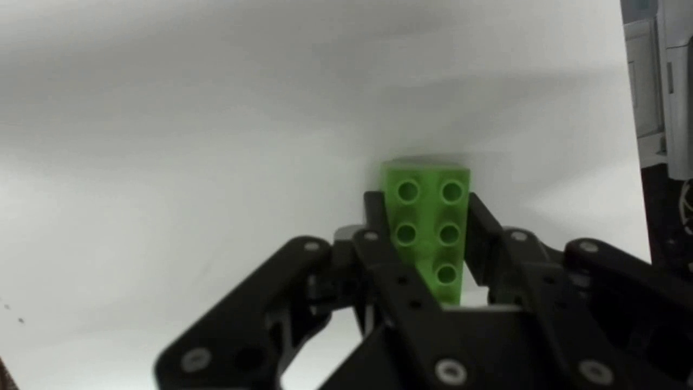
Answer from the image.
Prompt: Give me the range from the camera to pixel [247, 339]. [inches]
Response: Close to 3.3 inches.

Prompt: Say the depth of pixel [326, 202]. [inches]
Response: It's roughly 7.2 inches from the lens.

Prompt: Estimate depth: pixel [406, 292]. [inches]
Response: Looks like 3.6 inches.

